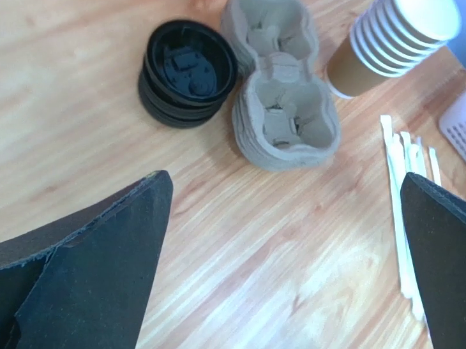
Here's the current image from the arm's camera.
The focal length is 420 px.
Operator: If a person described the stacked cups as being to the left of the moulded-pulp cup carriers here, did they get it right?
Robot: No.
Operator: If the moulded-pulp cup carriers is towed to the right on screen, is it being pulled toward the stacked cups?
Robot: Yes.
